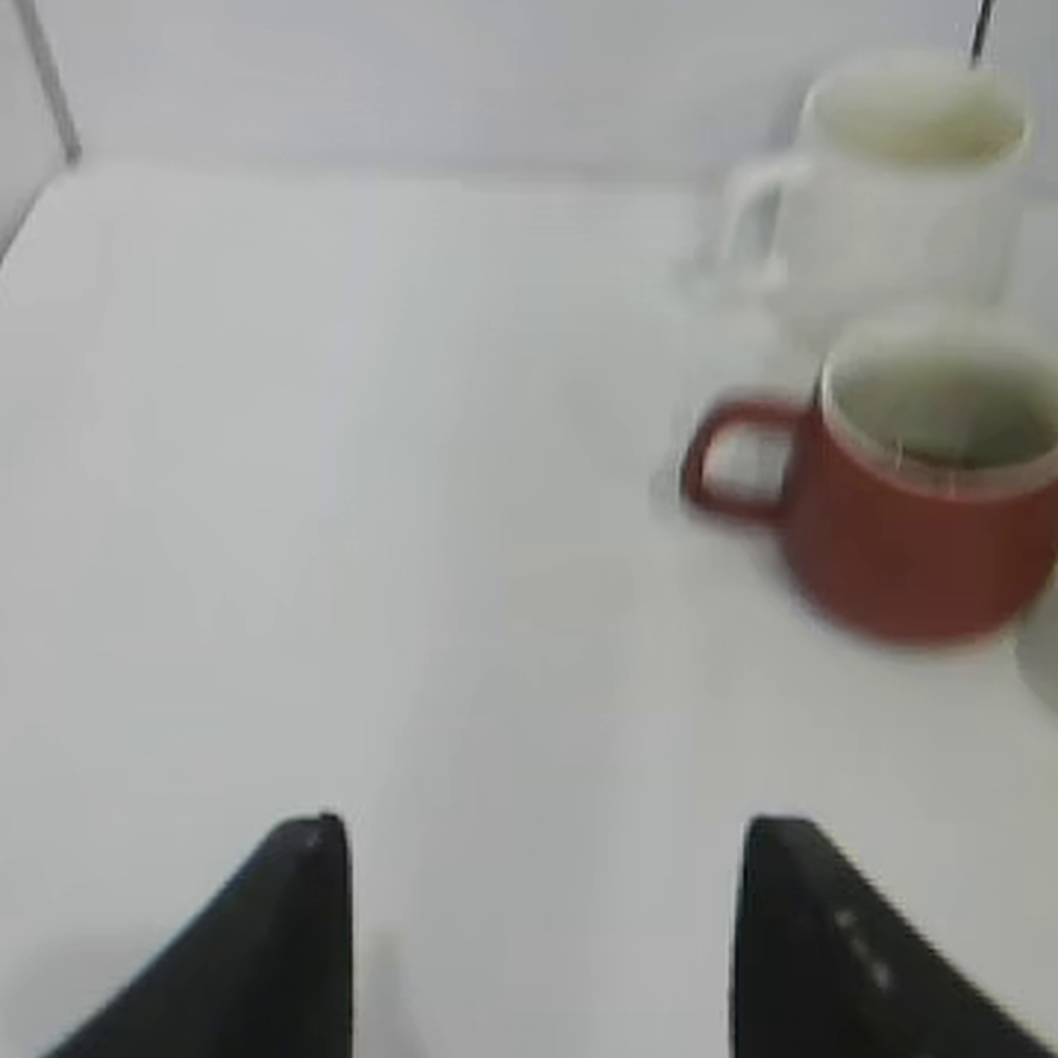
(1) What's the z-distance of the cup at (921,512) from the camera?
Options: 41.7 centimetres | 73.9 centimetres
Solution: 41.7 centimetres
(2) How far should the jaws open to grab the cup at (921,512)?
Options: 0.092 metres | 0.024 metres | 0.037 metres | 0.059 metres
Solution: 0.092 metres
